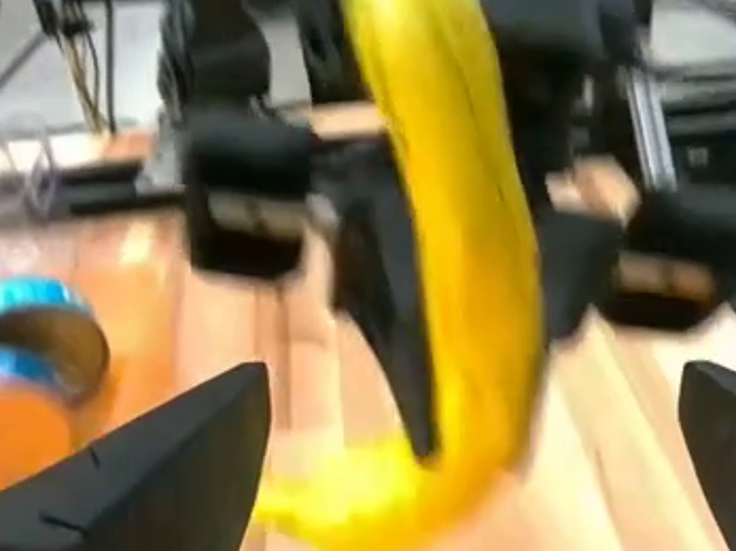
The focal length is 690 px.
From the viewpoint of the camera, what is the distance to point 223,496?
8.9 cm

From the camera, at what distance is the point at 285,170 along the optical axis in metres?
0.216

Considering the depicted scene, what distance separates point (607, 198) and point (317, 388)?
31.6 cm

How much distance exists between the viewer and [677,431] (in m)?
0.385

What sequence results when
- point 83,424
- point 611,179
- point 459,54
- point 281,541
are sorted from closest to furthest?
1. point 459,54
2. point 281,541
3. point 83,424
4. point 611,179

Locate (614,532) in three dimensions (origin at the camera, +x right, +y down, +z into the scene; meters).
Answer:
(0.125, 0.130, 0.339)

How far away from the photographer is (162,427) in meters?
0.082

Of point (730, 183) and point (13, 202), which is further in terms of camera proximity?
point (730, 183)

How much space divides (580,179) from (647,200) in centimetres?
41.7

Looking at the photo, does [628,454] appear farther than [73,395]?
No

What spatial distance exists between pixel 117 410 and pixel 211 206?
0.258 metres

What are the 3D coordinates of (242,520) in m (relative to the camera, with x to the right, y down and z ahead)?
(-0.017, 0.034, 0.096)

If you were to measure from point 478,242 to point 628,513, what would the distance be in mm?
287

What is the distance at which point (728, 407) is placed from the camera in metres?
0.090

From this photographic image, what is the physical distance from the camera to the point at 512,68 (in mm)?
200

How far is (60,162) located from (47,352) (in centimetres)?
34.8

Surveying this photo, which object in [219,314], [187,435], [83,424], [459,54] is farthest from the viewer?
[219,314]

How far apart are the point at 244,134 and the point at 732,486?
163 mm

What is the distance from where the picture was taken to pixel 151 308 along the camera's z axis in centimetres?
44.1

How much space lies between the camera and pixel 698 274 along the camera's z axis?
0.720ft

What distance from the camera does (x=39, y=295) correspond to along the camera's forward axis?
0.412 metres

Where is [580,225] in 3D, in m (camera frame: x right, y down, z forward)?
(0.063, -0.015, 0.198)

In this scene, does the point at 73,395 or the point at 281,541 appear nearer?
the point at 281,541
